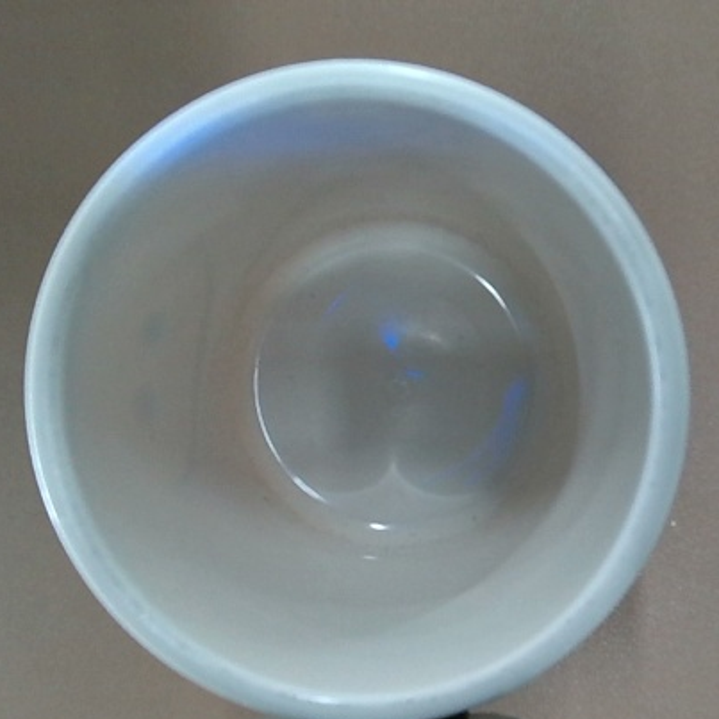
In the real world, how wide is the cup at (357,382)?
104 mm
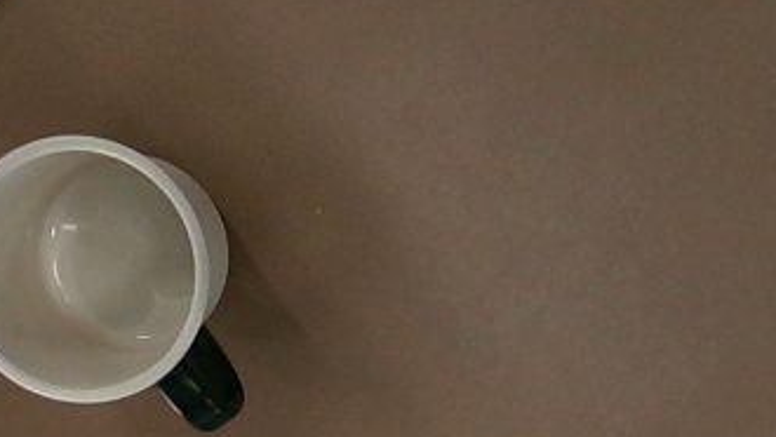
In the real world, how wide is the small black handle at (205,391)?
31 mm
